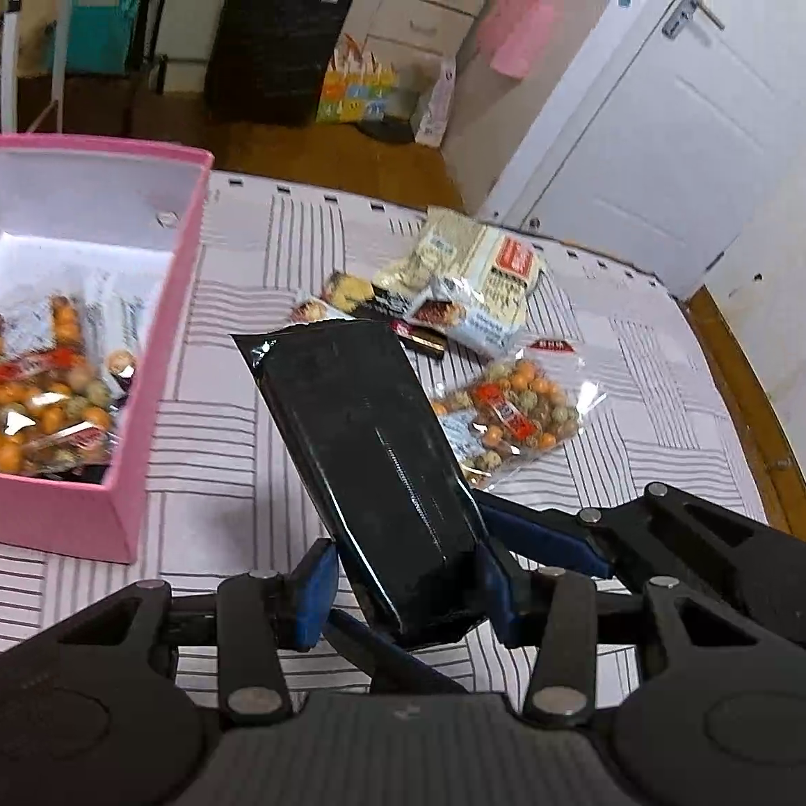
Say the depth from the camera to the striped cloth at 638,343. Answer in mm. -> The depth is 597 millimetres.
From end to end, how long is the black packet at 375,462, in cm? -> Roughly 11.1 centimetres.
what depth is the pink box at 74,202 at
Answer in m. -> Roughly 0.348 metres.
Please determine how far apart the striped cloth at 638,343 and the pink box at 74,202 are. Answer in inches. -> About 24.9 inches apart.
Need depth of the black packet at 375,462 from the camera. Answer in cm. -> Somewhere near 16.1 centimetres.
